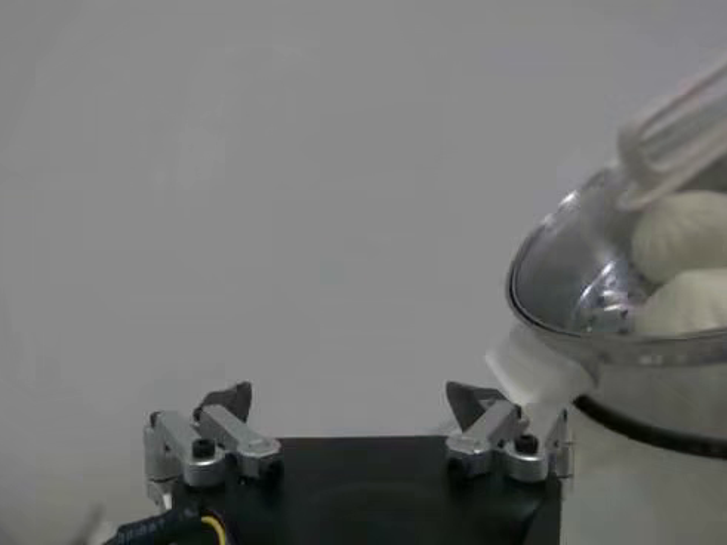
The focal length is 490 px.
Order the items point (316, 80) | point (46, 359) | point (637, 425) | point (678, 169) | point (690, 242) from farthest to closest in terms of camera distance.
point (46, 359) → point (316, 80) → point (678, 169) → point (690, 242) → point (637, 425)

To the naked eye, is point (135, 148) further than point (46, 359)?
No

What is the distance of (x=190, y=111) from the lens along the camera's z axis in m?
0.569

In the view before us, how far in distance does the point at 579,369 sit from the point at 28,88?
0.651m

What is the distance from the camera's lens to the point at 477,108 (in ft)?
1.910

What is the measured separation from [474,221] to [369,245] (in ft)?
0.429

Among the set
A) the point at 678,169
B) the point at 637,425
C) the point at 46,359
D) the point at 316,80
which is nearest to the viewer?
the point at 637,425

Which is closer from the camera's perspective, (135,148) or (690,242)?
(690,242)

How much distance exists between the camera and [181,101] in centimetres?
56.7

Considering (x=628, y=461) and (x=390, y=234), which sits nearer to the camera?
(x=628, y=461)

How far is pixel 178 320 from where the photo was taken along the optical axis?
0.620 m

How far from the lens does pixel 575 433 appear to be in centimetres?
33.5

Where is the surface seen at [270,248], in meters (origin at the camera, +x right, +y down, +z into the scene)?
(-0.118, -0.030, 0.606)

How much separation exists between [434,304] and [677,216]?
30.6 centimetres

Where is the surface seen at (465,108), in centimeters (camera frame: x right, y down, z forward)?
(11.7, -18.9, 58.2)

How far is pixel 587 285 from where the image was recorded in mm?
403

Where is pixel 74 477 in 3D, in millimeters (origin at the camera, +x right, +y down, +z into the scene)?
(-416, 295, 661)

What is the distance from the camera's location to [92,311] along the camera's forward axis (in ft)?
2.008

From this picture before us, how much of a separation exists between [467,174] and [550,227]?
0.191m

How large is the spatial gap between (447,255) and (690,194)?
0.277 m

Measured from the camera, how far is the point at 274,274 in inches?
24.14

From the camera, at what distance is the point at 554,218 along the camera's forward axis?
433 millimetres

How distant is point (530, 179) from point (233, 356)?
43.3cm
